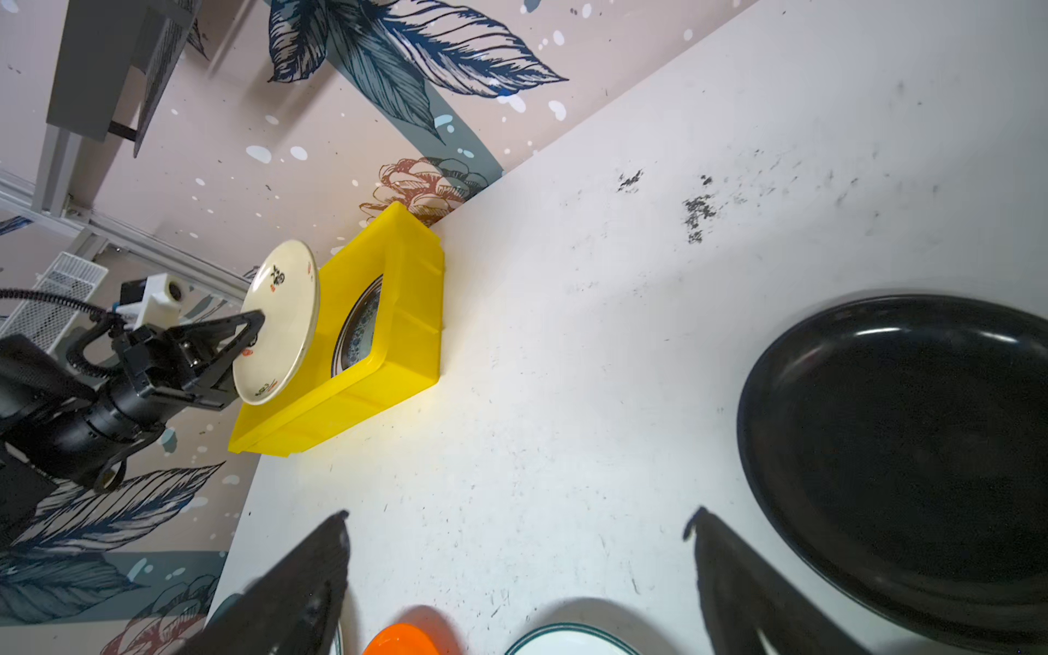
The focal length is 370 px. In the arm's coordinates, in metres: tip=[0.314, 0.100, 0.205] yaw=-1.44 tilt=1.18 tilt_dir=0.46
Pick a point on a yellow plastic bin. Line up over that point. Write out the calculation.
Yellow plastic bin: pixel (363, 397)
Where the gripper would land: (717, 561)
Offset right in the image ≈ -0.349 m
Offset up in the image ≈ 0.174 m
Image right, in the arm's axes = (cos(yaw), sin(yaw)) = (cos(-1.44), sin(-1.44)) = (0.130, -0.991)
Image up, in the arm's axes = (-sin(yaw), cos(yaw)) = (0.991, 0.130)
Move = offset right * image right + offset up * image up = -0.349 * (0.130, -0.991) + 0.174 * (0.991, 0.130) = (0.127, 0.368) m
Target = tip + move = (0.314, 0.100) + (0.127, 0.368) = (0.441, 0.468) m
Length of the move = sqrt(0.127^2 + 0.368^2) = 0.389 m
Already lined up (within 0.02 m)? 0.389 >= 0.02, so no
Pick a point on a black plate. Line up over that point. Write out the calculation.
Black plate: pixel (907, 453)
Where the gripper would land: (717, 561)
Offset right in the image ≈ 0.105 m
Offset up in the image ≈ 0.041 m
Image right, in the arm's axes = (cos(yaw), sin(yaw)) = (cos(-1.44), sin(-1.44)) = (0.130, -0.991)
Image up, in the arm's axes = (-sin(yaw), cos(yaw)) = (0.991, 0.130)
Move = offset right * image right + offset up * image up = 0.105 * (0.130, -0.991) + 0.041 * (0.991, 0.130) = (0.054, -0.099) m
Target = tip + move = (0.314, 0.100) + (0.054, -0.099) = (0.368, 0.001) m
Length of the move = sqrt(0.054^2 + (-0.099)^2) = 0.113 m
Already lined up (within 0.02 m)? 0.113 >= 0.02, so no
